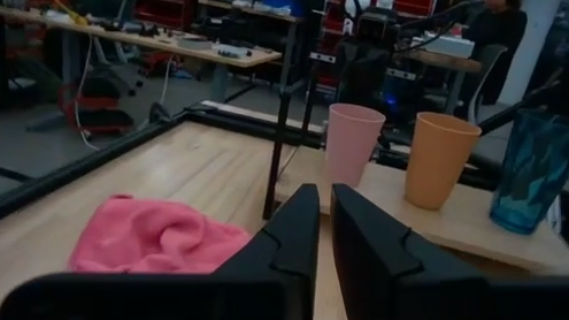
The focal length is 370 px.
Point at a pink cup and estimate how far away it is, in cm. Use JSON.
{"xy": [355, 121], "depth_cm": 50.3}
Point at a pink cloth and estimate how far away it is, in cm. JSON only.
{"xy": [156, 236], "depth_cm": 40.3}
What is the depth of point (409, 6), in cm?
374.3
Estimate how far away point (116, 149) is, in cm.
60.7
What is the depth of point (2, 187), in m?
1.787
